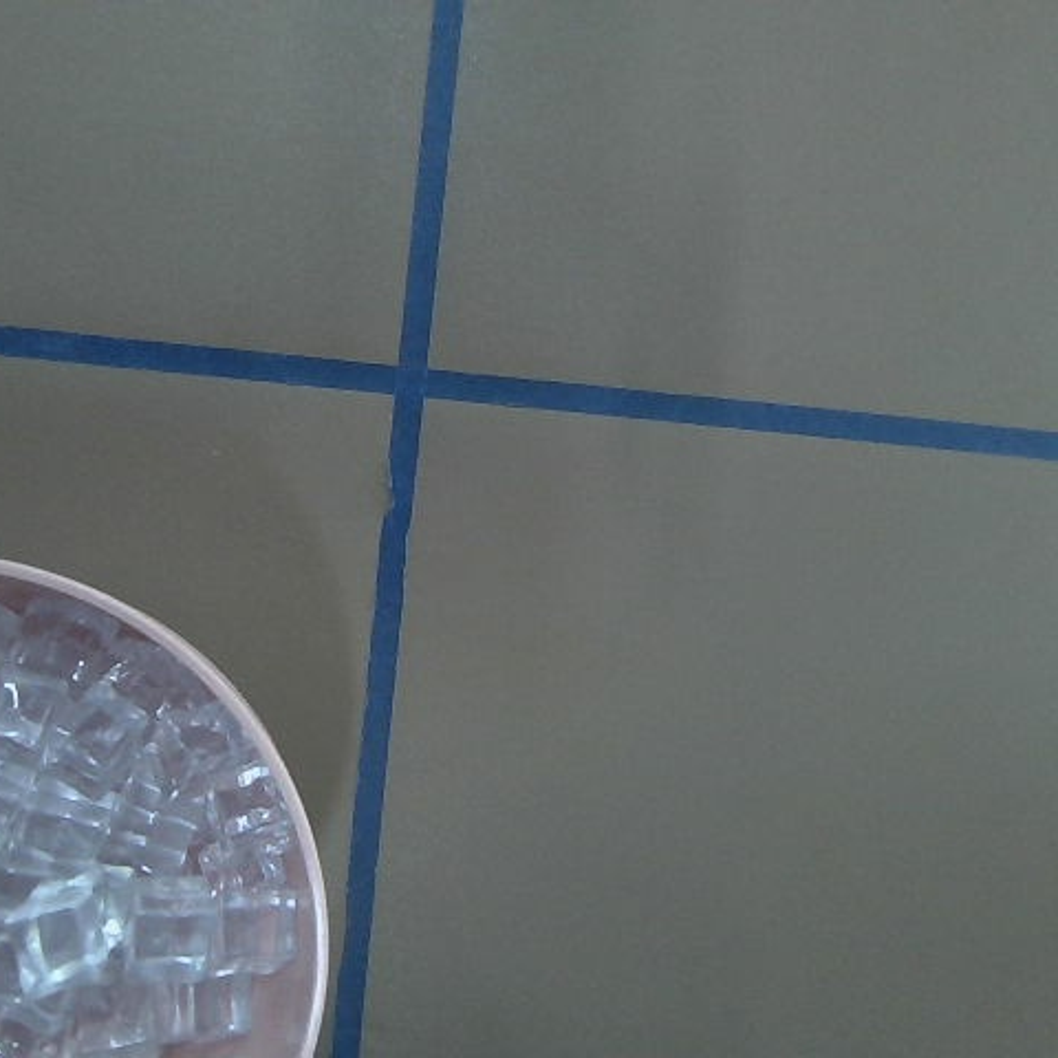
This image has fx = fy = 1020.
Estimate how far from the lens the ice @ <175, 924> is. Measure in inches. About 11.5 inches
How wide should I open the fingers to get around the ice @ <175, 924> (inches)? About 1.0 inches
